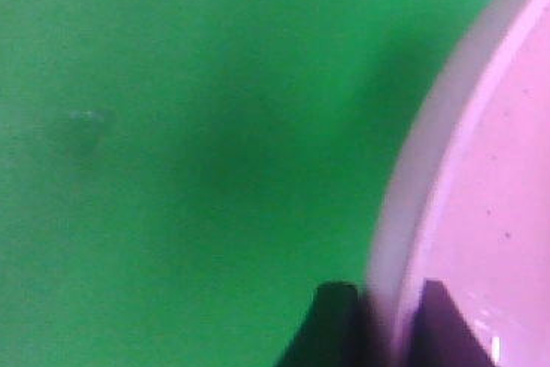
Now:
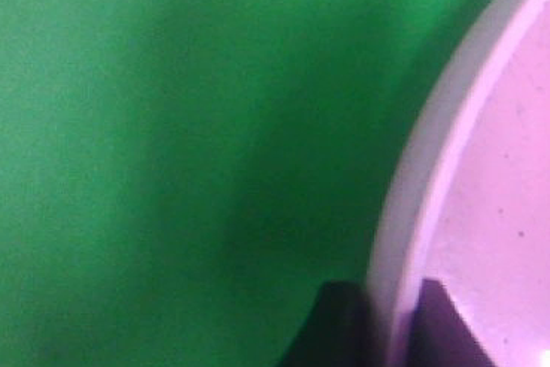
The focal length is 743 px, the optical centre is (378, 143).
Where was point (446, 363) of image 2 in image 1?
on the gripper
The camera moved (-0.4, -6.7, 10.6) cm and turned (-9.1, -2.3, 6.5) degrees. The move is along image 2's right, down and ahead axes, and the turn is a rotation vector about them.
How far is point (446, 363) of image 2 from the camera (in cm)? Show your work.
In image 1: it moves with the camera, so can't triangulate
Depth ≈ 9.5 cm
